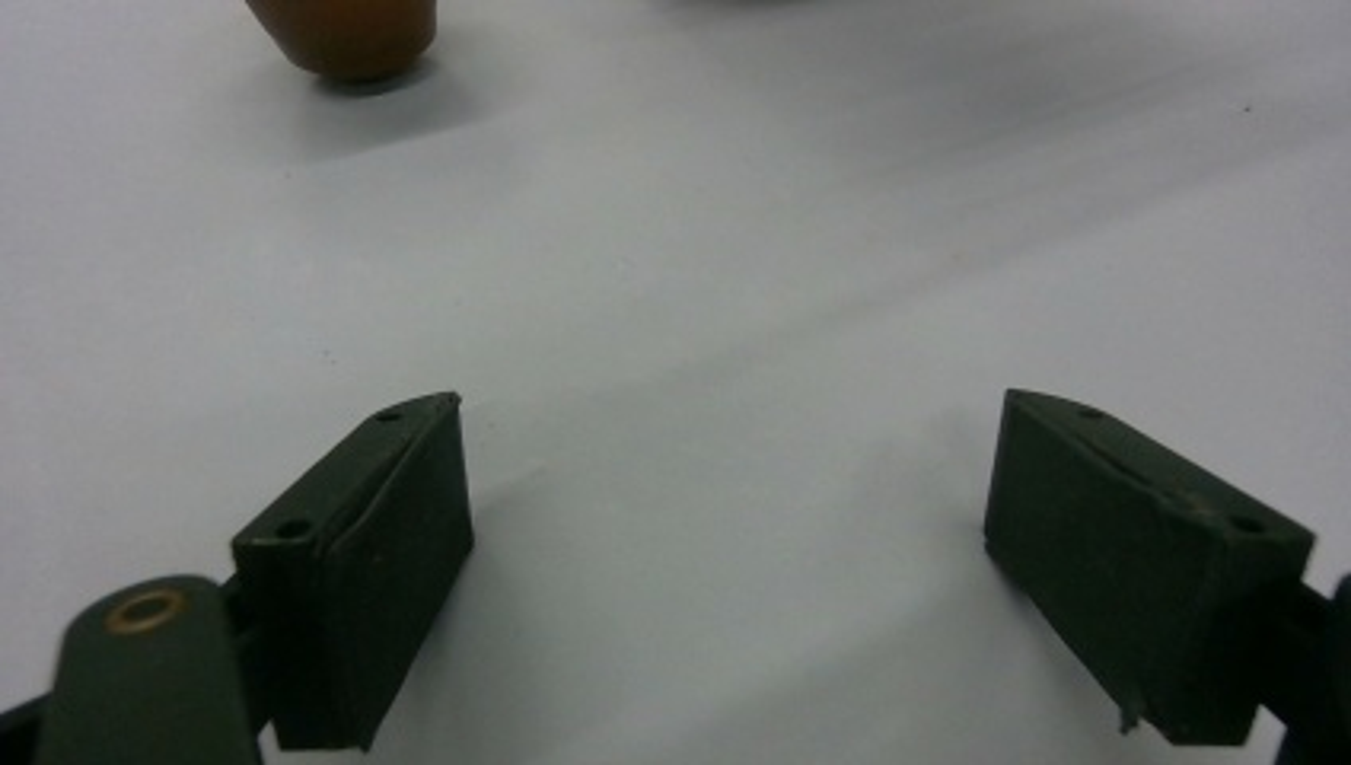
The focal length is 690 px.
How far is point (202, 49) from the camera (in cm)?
18.4
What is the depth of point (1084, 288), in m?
0.134
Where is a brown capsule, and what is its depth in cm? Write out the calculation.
Pixel: (342, 36)
Opposite edges: (275, 43), (431, 43)
Size in the image = 431 − 275 = 156 px
Actual size ≈ 3.4 cm
Depth = focal length × actual size / size in the image = 690 × 3.4 / 156 = 15.0 cm
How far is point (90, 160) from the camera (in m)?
0.154
